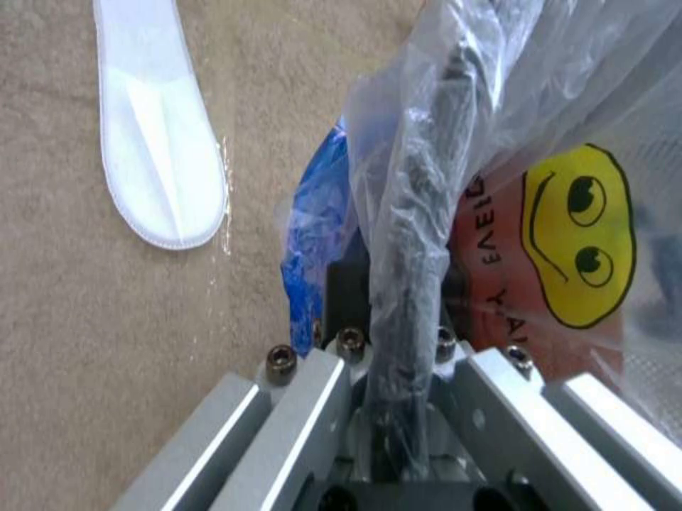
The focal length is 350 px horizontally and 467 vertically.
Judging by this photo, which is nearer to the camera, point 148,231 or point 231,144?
point 148,231

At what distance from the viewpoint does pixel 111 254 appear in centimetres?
29.8

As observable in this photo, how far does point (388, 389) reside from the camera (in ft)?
0.304

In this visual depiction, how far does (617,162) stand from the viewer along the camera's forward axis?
16.4cm

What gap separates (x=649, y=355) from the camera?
0.591 feet

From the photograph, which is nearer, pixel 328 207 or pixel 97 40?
pixel 328 207

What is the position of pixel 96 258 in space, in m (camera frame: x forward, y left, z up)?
(0.291, 0.205, -0.003)

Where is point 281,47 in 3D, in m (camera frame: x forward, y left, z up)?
(0.495, 0.083, 0.221)

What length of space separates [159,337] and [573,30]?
12.50 inches

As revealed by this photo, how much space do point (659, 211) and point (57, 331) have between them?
1.262ft

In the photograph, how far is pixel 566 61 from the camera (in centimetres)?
11.8

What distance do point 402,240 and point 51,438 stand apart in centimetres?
28.4

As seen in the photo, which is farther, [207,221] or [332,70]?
[332,70]

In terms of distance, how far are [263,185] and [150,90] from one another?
13.5 cm

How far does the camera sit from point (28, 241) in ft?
0.882

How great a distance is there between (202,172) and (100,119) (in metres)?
0.096

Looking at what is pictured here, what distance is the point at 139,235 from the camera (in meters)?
0.315

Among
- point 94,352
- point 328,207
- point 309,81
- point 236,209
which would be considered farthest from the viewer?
point 309,81

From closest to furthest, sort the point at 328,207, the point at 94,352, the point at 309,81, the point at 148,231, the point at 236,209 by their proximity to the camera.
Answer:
the point at 328,207 < the point at 94,352 < the point at 148,231 < the point at 236,209 < the point at 309,81

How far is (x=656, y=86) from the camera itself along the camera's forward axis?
5.45 inches

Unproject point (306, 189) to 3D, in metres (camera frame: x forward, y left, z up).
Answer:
(0.171, 0.016, 0.023)

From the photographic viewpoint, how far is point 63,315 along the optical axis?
0.267 m

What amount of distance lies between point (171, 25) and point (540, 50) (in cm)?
40.9
